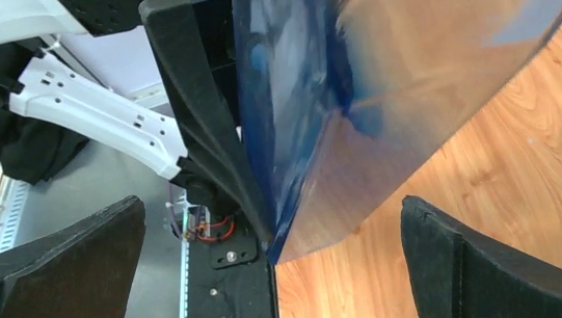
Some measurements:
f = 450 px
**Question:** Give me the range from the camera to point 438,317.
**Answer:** It's 0.112 meters away.

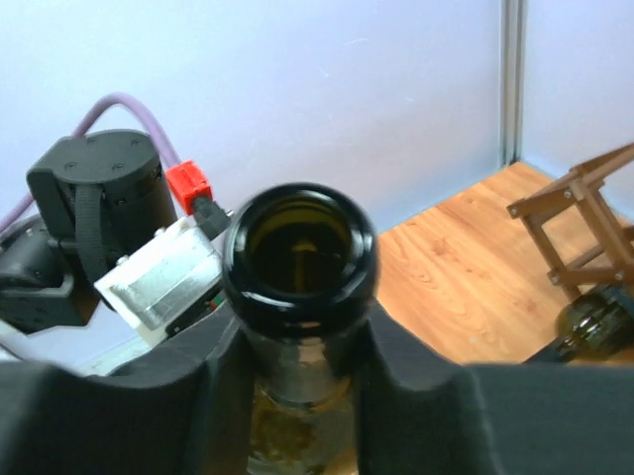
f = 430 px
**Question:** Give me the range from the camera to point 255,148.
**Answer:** It's 0.692 meters away.

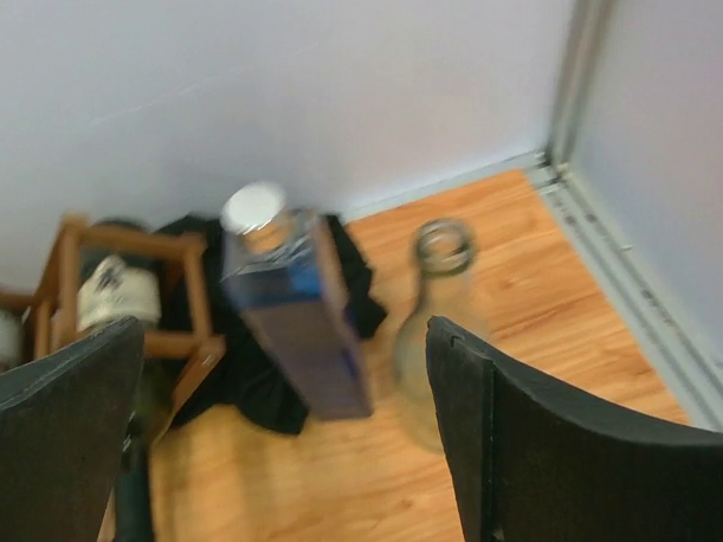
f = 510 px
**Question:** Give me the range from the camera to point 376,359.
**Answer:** It's 0.554 meters away.

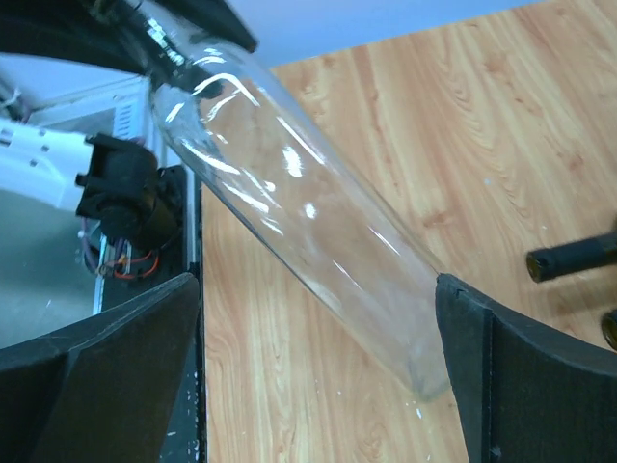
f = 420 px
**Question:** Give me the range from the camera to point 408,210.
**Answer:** It's 0.488 meters away.

